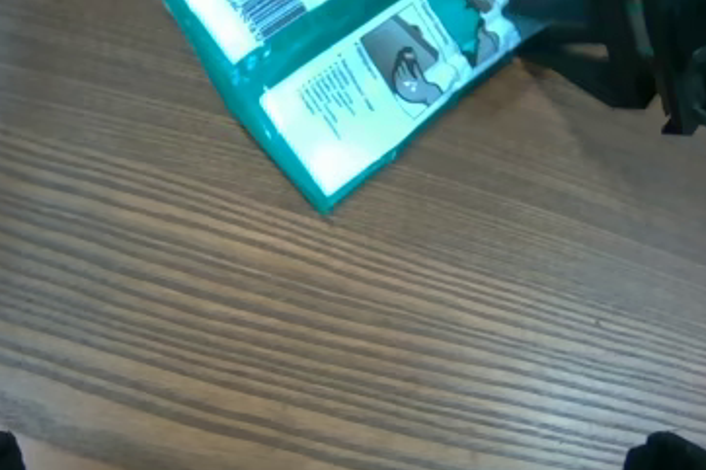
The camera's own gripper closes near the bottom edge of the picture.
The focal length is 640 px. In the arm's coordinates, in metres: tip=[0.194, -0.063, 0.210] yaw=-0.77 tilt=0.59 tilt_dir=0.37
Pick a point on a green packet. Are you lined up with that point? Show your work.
Green packet: at (348, 28)
Spot straight below the gripper: (209, 343)
Gap right in the image ≈ 0.064 m
Gap up in the image ≈ 0.160 m
Image right, in the arm's axes = (cos(yaw), sin(yaw)) = (cos(-0.77), sin(-0.77)) = (0.718, -0.696)
Image up, in the arm's axes = (-sin(yaw), cos(yaw)) = (0.696, 0.718)
Move = gap right * image right + gap up * image up = 0.064 * (0.718, -0.696) + 0.160 * (0.696, 0.718) = (0.157, 0.070) m
New position = tip + move = (0.194, -0.063) + (0.157, 0.070) = (0.351, 0.007) m
Length of the move = sqrt(0.157^2 + 0.070^2) = 0.172 m
Lined up (within 0.02 m)? 0.172 >= 0.02, so no
